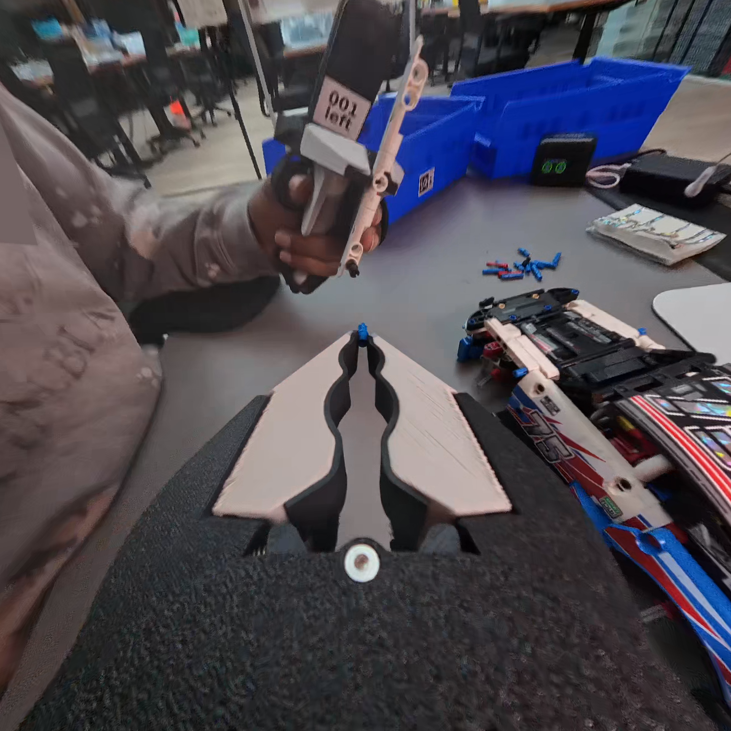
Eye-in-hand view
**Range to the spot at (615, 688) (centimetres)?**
4.0 centimetres

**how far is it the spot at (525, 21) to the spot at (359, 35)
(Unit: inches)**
145.7 inches

